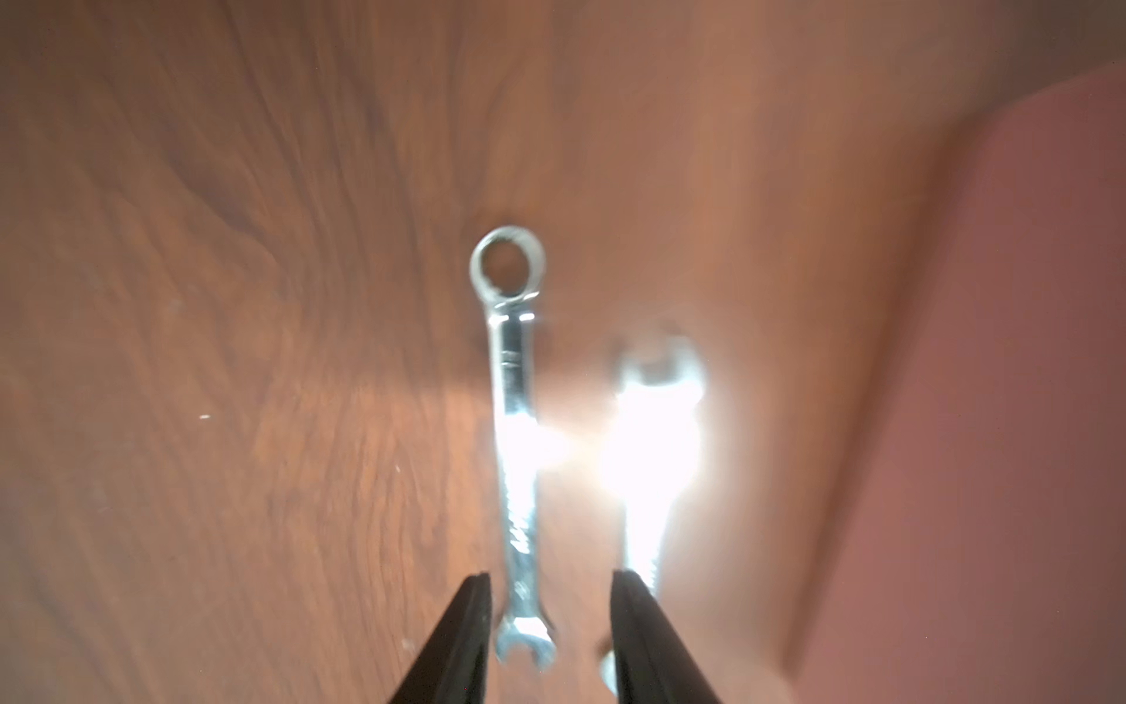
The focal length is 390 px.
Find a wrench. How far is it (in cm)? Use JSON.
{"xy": [525, 629], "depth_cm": 17.4}
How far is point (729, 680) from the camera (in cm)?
18.2
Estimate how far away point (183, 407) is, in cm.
14.8
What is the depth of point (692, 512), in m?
0.157
